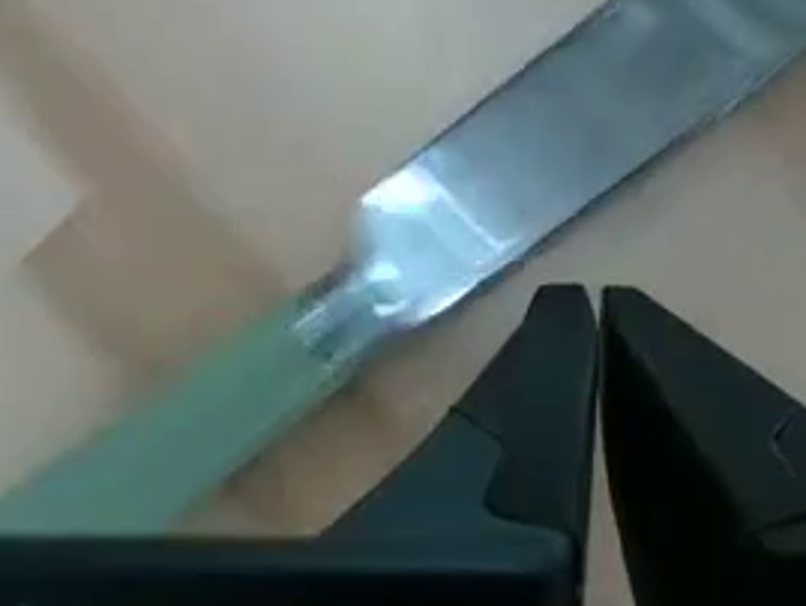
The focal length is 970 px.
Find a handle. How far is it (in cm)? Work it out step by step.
Pixel: (121, 487)
Opposite edges: (132, 414), (193, 500)
Apparent size = √((193 − 132)² + (500 − 414)²) = 105 px
Actual size ≈ 1.3 cm
Distance = focal length × actual size / apparent size = 970 × 1.3 / 105 = 12.0 cm
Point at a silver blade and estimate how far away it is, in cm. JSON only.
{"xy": [714, 22], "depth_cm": 11.5}
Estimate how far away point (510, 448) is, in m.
0.068
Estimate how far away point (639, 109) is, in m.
0.116
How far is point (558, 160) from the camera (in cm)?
11.7
